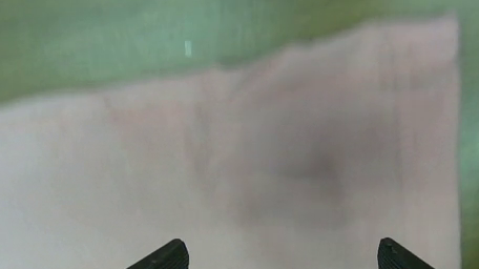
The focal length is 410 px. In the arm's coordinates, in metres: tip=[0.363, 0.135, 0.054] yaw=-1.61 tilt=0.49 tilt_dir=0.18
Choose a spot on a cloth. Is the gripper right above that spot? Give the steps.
Cloth: at (284, 161)
Spot straight below the gripper: (294, 203)
Error right in the picture ≈ -0.004 m
Error up in the picture ≈ 0.020 m
Picture right, in the arm's axes = (cos(yaw), sin(yaw)) = (cos(-1.61), sin(-1.61)) = (-0.039, -0.999)
Picture up, in the arm's axes = (-sin(yaw), cos(yaw)) = (0.999, -0.039)
Move = error right * picture right + error up * picture up = -0.004 * (-0.039, -0.999) + 0.020 * (0.999, -0.039) = (0.020, 0.003) m
Goal = tip + move = (0.363, 0.135) + (0.020, 0.003) = (0.383, 0.138) m
Distance to move = sqrt(0.020^2 + 0.003^2) = 0.02022 m
Lined up (within 0.02 m)? 0.02022 >= 0.02, so no
